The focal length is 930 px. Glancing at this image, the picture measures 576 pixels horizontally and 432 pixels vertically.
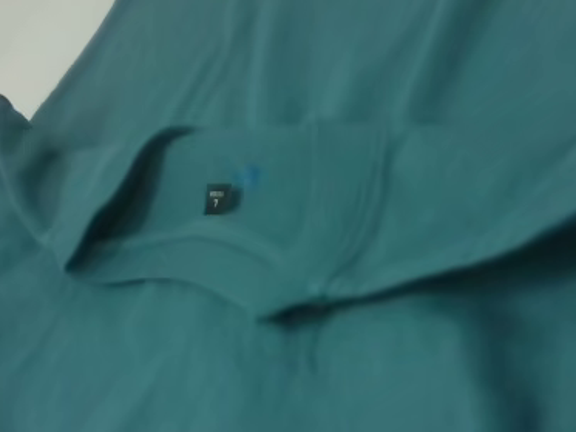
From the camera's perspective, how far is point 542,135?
1.008 feet

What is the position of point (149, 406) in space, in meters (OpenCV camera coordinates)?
(-0.052, 0.071, 0.347)

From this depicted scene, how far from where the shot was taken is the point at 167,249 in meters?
0.409

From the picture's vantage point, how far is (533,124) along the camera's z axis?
12.36 inches

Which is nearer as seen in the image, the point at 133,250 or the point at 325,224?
the point at 325,224

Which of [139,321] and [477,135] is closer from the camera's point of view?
[477,135]

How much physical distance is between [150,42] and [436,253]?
33.6 centimetres

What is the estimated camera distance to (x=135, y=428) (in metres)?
0.344

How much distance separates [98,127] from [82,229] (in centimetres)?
10.7

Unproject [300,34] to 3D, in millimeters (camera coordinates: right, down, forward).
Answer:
(6, -88, 461)

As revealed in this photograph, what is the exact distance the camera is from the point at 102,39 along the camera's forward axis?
63.9 centimetres

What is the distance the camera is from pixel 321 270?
330 mm

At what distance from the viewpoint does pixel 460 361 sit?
26.3 cm

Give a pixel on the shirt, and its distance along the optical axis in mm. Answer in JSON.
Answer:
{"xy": [394, 346], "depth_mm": 288}

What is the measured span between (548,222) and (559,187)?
0.015 m

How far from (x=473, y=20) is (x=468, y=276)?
0.423 feet

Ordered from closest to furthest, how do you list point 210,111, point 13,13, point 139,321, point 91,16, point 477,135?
point 477,135 < point 139,321 < point 210,111 < point 91,16 < point 13,13

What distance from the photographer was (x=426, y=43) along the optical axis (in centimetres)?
37.7
